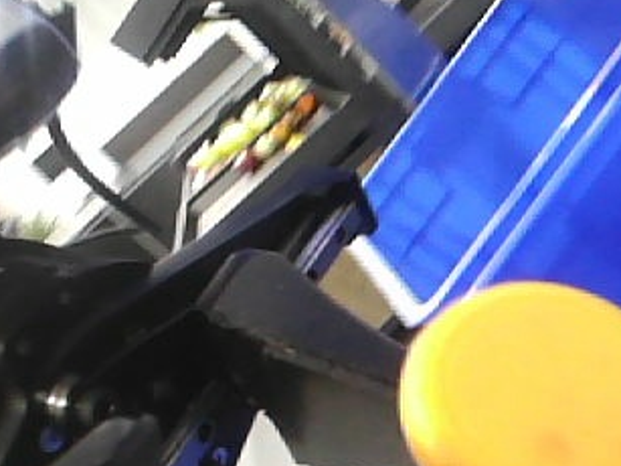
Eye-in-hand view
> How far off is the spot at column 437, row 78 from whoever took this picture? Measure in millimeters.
1056
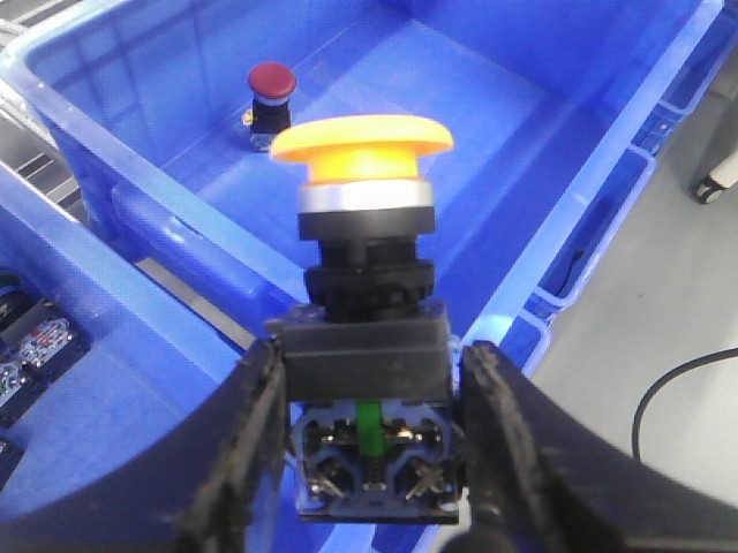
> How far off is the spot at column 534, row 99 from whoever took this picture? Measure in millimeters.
596
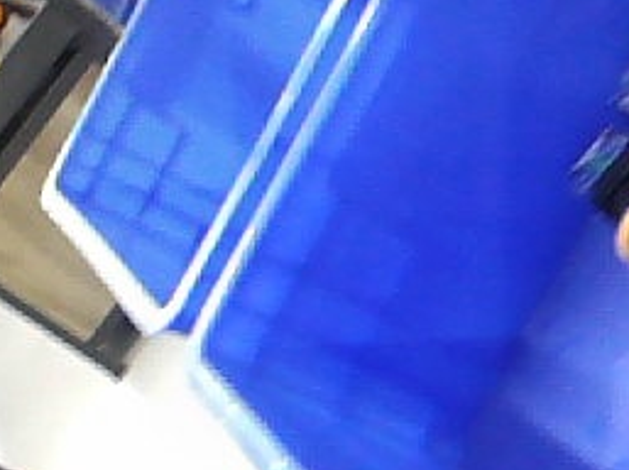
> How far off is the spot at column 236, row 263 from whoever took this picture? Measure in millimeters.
564
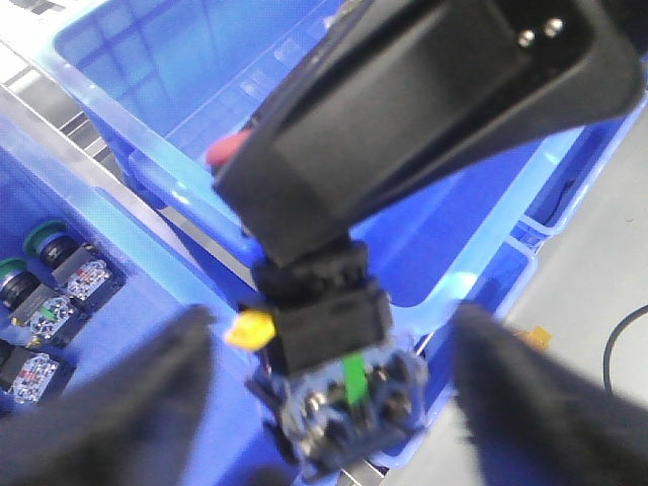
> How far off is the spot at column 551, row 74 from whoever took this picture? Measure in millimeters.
91
